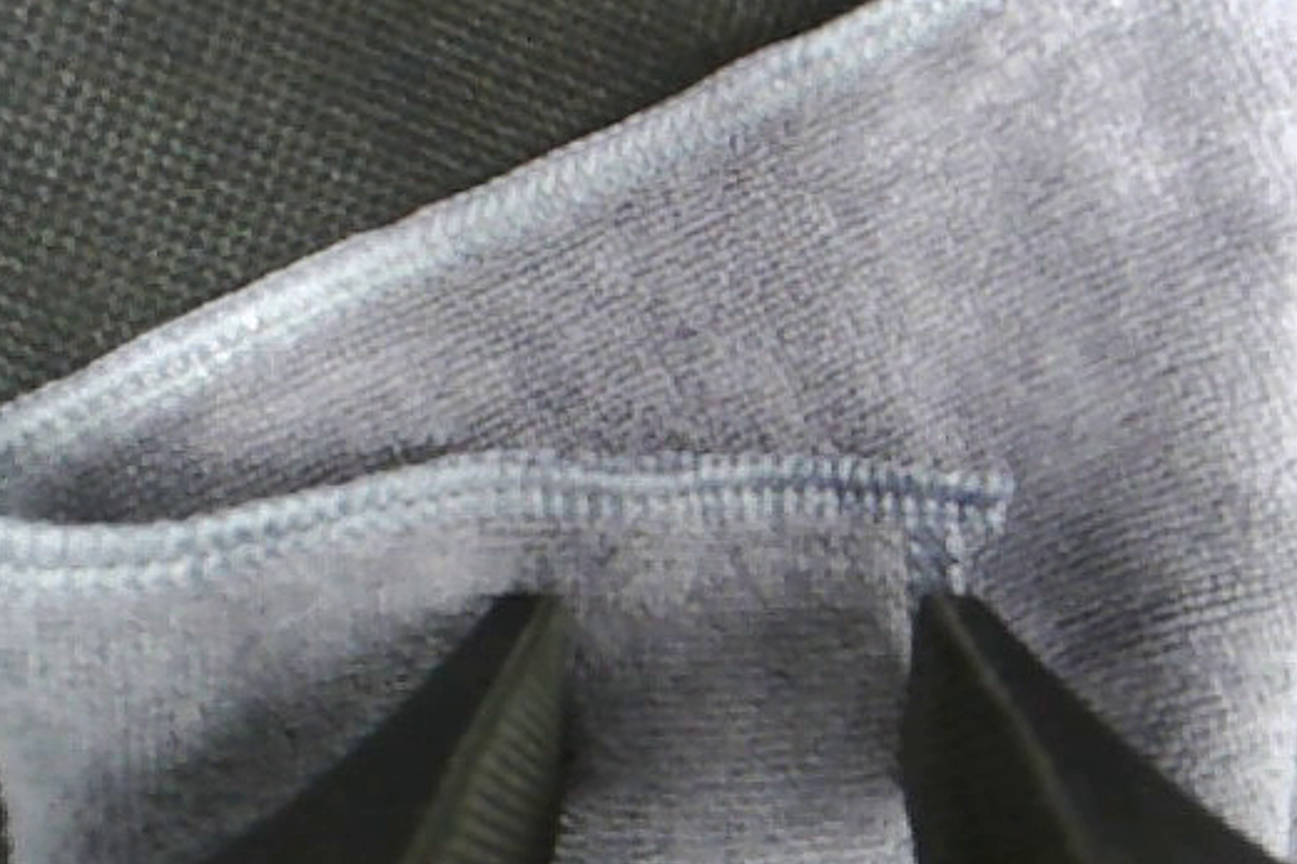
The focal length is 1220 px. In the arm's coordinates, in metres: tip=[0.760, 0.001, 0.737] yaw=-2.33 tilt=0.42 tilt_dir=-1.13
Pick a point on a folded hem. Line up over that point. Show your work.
Folded hem: pixel (695, 486)
Going straight down, the gripper lands at: (730, 673)
Offset right in the image ≈ -0.004 m
Offset up in the image ≈ 0.018 m
Image right, in the arm's axes = (cos(yaw), sin(yaw)) = (cos(-2.33), sin(-2.33)) = (-0.688, -0.725)
Image up, in the arm's axes = (-sin(yaw), cos(yaw)) = (0.725, -0.688)
Move = offset right · image right + offset up · image up = -0.004 · (-0.688, -0.725) + 0.018 · (0.725, -0.688) = (0.016, -0.009) m
Target = tip + move = (0.760, 0.001) + (0.016, -0.009) = (0.776, -0.008) m
Distance to move = √(0.016² + (-0.009)²) = 0.018 m
Lined up before the move (within 0.02 m)? 0.018 < 0.02, so yes
